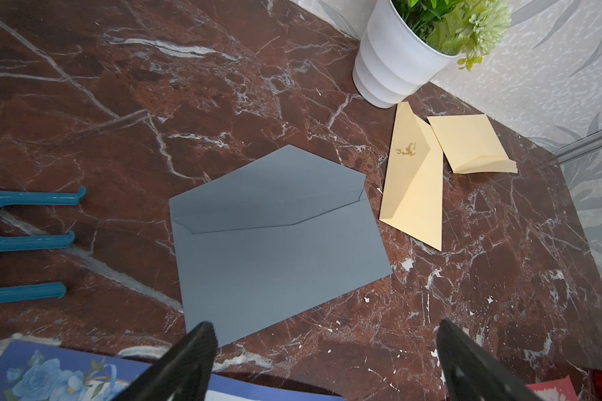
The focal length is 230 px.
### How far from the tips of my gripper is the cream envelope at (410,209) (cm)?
I'd put it at 27.1 centimeters.

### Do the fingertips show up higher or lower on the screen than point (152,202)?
The fingertips are lower in the photo.

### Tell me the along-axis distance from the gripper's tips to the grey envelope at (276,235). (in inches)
About 5.4 inches.

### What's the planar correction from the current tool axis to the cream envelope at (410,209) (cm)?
You'd move 12.2 centimeters right and 7.0 centimeters down.

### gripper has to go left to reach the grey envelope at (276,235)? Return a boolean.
True

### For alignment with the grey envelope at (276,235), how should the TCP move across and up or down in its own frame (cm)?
Shift 5.2 centimeters left and 4.8 centimeters down.

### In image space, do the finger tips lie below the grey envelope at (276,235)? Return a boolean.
True.

